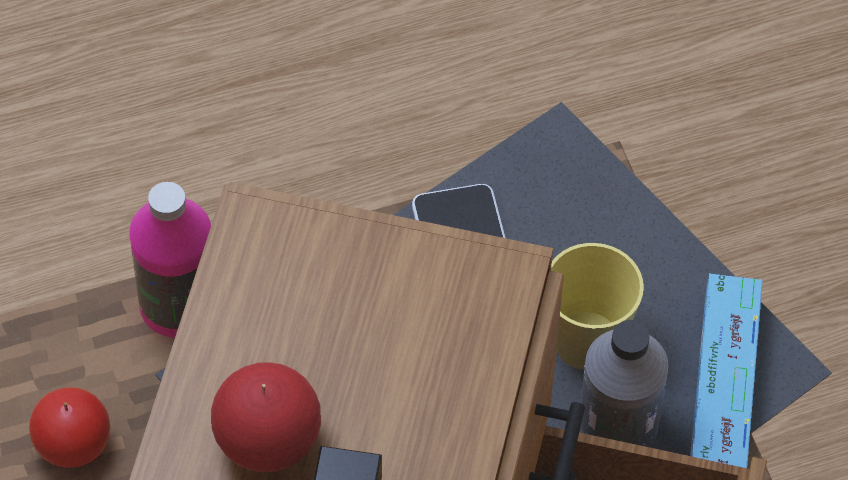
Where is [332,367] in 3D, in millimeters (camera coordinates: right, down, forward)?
(-66, 92, 2138)

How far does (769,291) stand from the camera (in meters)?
3.47

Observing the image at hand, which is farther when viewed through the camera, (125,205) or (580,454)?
(125,205)

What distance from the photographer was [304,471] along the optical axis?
6.869 ft

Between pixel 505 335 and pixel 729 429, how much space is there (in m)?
0.37

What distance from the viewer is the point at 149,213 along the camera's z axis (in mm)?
2429

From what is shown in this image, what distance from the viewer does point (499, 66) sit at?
3.63 m

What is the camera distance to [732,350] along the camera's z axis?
2.50 meters

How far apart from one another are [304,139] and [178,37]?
0.716ft

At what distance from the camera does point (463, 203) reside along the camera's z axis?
102.46 inches

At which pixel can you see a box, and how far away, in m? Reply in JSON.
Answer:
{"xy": [727, 370], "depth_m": 2.487}

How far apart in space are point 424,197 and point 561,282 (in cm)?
43.2

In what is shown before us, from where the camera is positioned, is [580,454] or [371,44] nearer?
[580,454]

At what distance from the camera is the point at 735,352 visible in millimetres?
2497

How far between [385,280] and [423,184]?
4.478ft

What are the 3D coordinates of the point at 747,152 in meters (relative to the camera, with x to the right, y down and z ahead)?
(0.391, -0.106, 3.569)

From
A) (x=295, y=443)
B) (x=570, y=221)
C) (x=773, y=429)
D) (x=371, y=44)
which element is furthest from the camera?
(x=371, y=44)

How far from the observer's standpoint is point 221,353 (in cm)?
214.3
